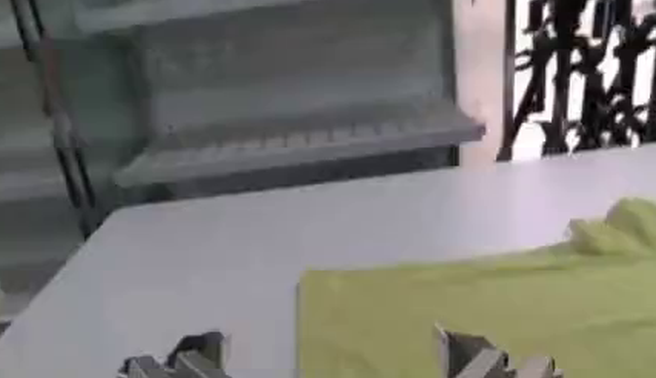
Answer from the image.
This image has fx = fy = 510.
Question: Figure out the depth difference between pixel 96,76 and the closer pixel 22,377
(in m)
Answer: 0.796m.

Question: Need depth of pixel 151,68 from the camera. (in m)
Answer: 1.485m.

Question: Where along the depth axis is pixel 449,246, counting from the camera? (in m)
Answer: 0.560m.

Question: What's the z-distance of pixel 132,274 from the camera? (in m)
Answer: 0.581m.

